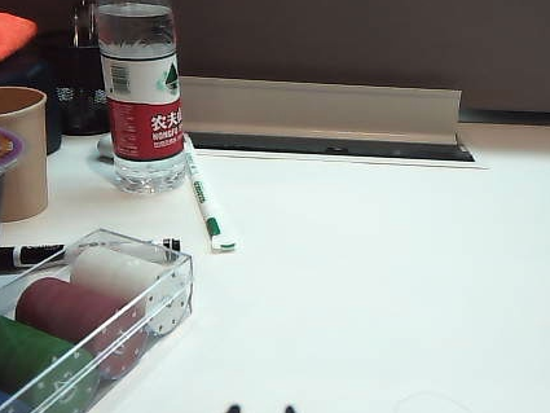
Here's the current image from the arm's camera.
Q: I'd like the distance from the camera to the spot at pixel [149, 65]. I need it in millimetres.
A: 489 millimetres
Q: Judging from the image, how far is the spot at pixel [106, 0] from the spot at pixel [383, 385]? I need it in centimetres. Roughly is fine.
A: 36 centimetres
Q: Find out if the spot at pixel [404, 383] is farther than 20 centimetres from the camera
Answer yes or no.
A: yes
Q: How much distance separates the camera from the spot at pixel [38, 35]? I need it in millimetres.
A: 689 millimetres
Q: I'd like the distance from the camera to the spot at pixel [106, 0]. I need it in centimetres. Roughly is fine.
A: 48 centimetres
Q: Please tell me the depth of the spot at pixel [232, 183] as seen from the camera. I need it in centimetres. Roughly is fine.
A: 57 centimetres
